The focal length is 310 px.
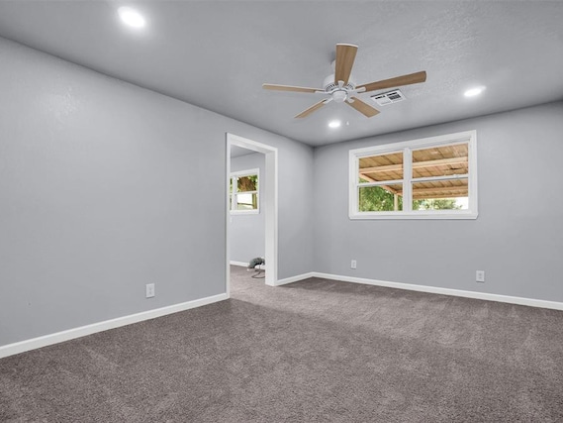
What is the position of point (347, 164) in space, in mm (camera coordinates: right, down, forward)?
(1144, -803, 5330)

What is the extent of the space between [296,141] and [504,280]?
11.8 ft

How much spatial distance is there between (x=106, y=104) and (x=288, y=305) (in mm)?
2924

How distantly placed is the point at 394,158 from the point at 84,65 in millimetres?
4291

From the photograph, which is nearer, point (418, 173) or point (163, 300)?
point (163, 300)

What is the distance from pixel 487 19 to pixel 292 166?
135 inches

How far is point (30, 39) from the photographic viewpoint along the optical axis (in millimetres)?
2349

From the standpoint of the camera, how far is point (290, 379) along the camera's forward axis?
6.56ft

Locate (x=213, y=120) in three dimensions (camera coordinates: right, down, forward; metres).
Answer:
(-0.88, -1.17, 3.96)

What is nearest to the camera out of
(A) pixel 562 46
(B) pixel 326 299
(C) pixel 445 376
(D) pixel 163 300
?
(C) pixel 445 376

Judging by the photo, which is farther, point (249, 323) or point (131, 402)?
point (249, 323)

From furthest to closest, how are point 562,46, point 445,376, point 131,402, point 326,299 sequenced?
point 326,299, point 562,46, point 445,376, point 131,402

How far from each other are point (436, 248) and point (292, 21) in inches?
143

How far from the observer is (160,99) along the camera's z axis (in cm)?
340

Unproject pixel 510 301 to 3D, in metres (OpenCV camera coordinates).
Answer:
(2.85, 1.12, 3.87)

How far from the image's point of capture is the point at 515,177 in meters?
3.88

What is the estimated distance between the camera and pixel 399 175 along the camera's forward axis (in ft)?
16.2

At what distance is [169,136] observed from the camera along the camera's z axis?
347 centimetres

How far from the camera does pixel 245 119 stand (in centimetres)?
425

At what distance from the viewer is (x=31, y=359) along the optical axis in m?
2.27

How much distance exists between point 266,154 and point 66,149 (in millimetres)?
2875

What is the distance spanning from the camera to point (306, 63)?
8.94ft

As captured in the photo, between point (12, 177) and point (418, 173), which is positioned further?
point (418, 173)
